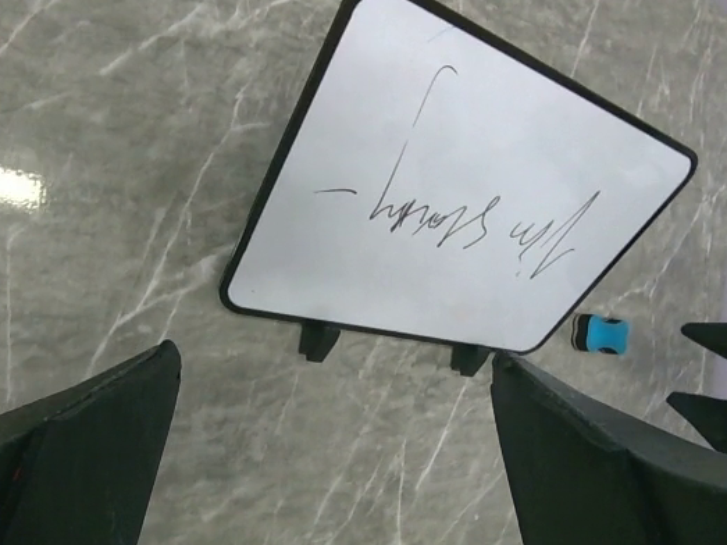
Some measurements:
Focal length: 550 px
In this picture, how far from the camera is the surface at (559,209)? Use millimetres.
382

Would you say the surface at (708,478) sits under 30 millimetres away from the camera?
nope

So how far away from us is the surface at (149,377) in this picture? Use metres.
0.127

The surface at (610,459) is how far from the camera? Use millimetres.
79

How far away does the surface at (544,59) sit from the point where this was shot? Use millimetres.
532

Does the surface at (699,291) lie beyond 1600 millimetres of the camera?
nope

